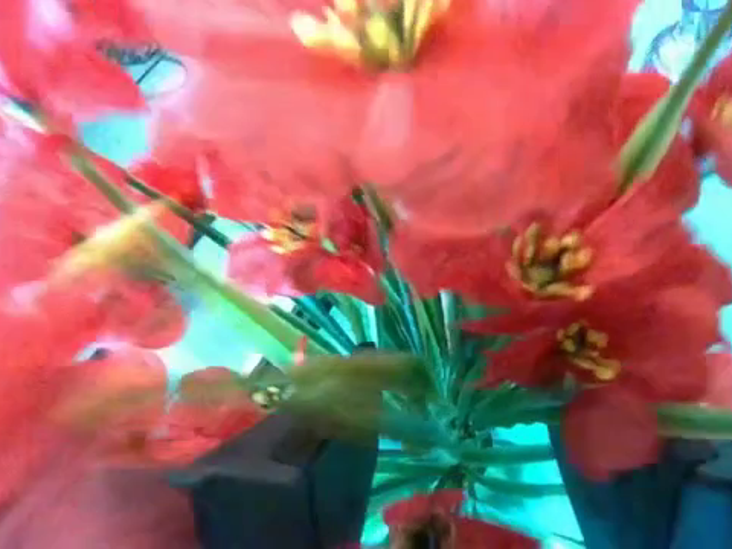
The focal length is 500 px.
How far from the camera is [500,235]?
73 mm

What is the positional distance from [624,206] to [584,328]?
0.020 meters

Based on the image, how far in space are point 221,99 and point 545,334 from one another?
0.063m

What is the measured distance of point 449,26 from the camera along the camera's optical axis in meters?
0.068

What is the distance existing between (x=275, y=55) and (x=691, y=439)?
79 mm

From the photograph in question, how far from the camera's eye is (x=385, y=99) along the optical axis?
0.232 ft

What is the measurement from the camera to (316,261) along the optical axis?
0.089 meters

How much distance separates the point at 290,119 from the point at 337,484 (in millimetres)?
54

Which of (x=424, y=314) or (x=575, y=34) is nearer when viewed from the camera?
(x=575, y=34)

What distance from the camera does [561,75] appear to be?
0.217ft

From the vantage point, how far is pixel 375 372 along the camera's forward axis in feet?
0.296

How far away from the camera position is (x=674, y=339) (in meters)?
0.071

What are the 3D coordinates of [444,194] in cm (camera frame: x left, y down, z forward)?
(-1.1, -1.2, 7.1)

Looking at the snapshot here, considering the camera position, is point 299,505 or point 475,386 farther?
point 475,386

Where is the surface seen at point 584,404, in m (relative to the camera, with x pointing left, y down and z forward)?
(-0.036, 0.022, 0.078)

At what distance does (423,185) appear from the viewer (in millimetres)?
70

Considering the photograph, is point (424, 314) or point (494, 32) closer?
point (494, 32)
